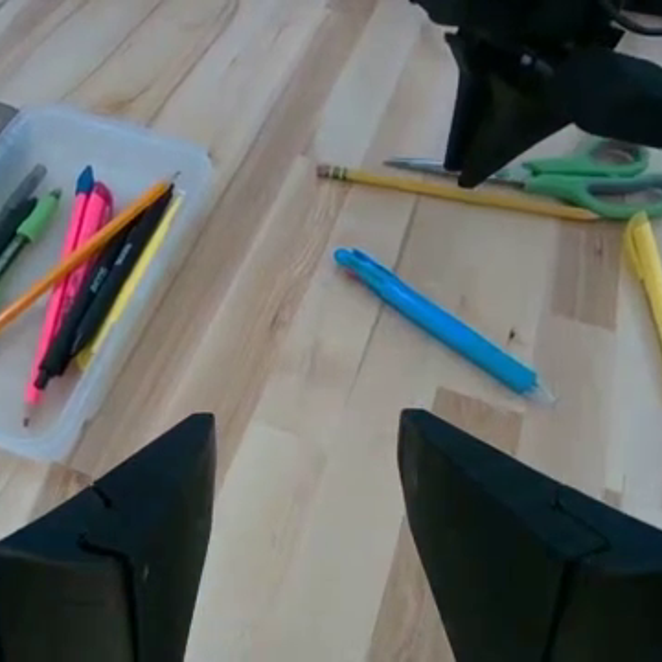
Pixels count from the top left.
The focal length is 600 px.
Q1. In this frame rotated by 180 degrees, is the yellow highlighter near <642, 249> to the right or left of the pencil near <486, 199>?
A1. left

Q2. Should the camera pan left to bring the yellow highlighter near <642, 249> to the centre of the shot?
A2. no

